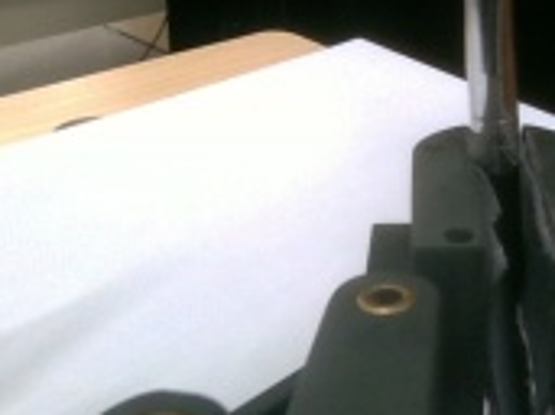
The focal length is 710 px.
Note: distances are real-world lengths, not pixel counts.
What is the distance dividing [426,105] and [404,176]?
11.0 cm

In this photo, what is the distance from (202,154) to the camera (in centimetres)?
44.3

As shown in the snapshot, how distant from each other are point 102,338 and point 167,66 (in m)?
0.33

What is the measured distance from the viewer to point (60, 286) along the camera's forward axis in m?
0.34

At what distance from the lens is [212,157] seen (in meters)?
0.44

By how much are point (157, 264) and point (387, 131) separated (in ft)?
0.64

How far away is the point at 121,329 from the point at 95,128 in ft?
0.60

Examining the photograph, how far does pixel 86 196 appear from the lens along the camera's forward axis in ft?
1.32

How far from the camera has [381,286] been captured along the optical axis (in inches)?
2.83

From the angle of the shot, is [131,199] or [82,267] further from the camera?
[131,199]

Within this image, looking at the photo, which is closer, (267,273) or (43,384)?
(43,384)

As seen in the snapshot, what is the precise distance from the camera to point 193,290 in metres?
0.34

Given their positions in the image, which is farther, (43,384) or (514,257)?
(43,384)

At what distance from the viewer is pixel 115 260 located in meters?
0.36

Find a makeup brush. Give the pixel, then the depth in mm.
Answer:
[488, 27], 86 mm

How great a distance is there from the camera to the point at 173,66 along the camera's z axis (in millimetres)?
601

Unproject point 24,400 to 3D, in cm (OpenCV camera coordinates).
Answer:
(-8.9, 6.9, 28.9)

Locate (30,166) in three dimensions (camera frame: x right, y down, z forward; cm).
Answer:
(-13.2, -2.4, 42.4)
